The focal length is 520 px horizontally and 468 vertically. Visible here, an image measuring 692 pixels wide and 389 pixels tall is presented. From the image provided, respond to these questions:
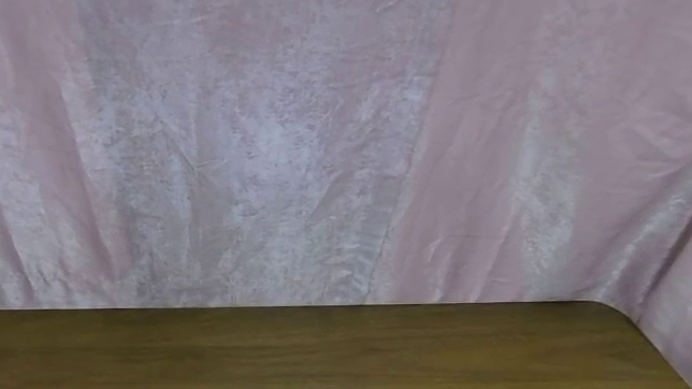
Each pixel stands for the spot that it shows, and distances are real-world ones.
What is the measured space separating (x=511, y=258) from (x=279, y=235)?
31.0 cm

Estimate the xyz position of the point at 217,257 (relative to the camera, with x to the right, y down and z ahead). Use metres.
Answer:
(-0.170, 0.091, 0.668)

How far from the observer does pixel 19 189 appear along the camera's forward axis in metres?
0.557

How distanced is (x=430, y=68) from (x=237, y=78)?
0.187 meters

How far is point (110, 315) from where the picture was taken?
696 millimetres

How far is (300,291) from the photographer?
736 mm

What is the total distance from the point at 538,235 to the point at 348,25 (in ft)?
1.262

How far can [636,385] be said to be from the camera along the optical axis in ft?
2.287

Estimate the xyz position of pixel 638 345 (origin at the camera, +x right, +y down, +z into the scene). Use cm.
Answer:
(37.2, 22.3, 76.5)

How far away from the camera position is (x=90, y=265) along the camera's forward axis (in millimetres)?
648

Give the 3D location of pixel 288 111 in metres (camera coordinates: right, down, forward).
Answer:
(-0.061, -0.094, 0.550)

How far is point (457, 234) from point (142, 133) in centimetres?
41.6

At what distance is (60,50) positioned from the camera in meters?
0.465

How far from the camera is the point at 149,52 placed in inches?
19.12

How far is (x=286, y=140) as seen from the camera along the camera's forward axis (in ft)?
1.880

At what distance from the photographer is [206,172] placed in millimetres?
581

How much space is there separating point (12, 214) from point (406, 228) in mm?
498
